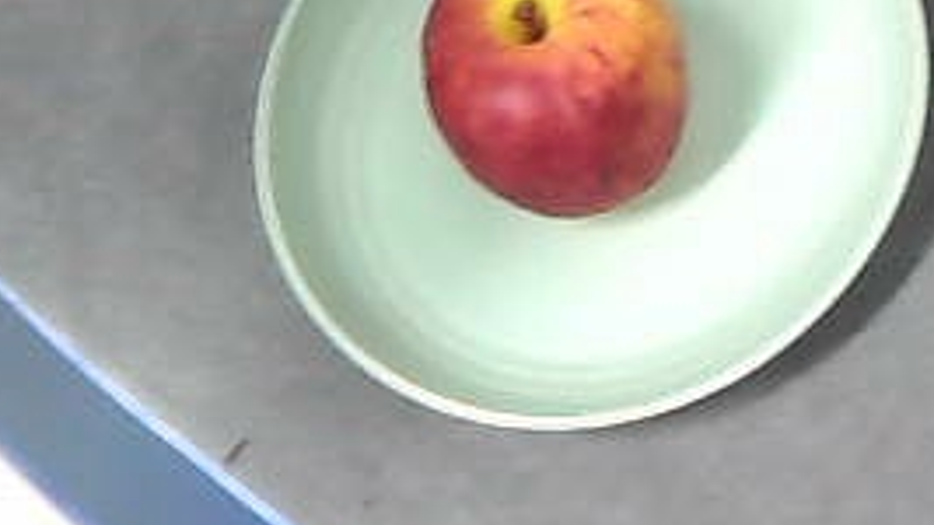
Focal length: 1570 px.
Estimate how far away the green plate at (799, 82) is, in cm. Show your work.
Actual size ≈ 19.7 cm
Opposite edges: (257, 112), (928, 112)
Apparent size = 928 - 257 = 671 px
Depth = focal length × actual size / apparent size = 1570 × 19.7 / 671 = 46.1 cm
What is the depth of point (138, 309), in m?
0.495
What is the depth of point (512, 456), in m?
0.460
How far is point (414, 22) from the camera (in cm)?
49.1
